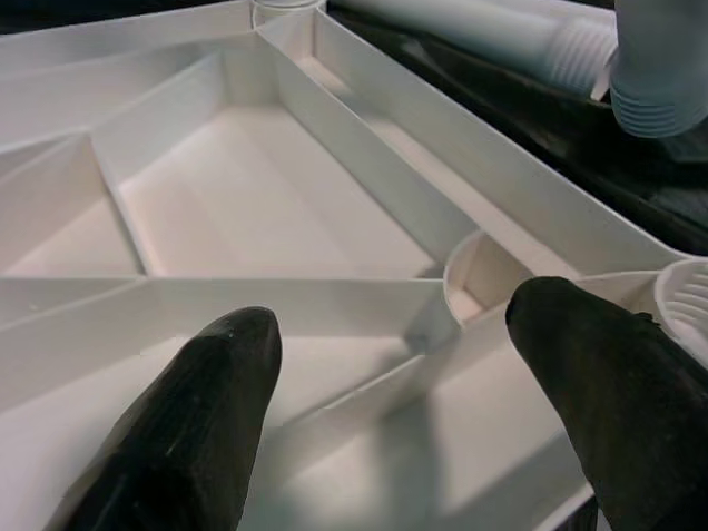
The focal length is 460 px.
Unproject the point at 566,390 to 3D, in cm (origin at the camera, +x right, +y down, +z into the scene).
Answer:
(3.8, 2.2, 8.1)

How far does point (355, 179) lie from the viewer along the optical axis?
0.229 metres

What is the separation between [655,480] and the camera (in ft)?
0.195

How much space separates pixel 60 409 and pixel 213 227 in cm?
9.4

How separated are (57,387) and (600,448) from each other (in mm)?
158

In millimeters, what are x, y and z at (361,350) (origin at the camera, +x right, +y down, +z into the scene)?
(3, 30, 162)

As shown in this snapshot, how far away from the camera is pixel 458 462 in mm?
142

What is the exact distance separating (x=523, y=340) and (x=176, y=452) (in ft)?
0.237

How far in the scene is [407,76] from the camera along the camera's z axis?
239mm

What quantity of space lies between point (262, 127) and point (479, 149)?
0.399ft

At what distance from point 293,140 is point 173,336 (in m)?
0.135

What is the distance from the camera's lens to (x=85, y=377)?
15.2 centimetres

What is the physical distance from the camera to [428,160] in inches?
9.43

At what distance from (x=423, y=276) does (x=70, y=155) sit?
0.162 metres

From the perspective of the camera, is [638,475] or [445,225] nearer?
[638,475]

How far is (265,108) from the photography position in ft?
0.877

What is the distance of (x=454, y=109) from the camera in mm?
220

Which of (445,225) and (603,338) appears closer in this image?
(603,338)

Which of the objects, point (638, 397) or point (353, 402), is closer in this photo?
point (638, 397)

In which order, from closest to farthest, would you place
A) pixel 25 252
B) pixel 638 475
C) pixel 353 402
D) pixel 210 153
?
pixel 638 475 → pixel 353 402 → pixel 25 252 → pixel 210 153

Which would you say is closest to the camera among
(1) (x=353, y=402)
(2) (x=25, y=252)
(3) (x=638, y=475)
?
(3) (x=638, y=475)

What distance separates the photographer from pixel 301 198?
0.223 meters

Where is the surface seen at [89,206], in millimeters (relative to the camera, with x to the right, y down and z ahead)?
(-122, -27, 208)
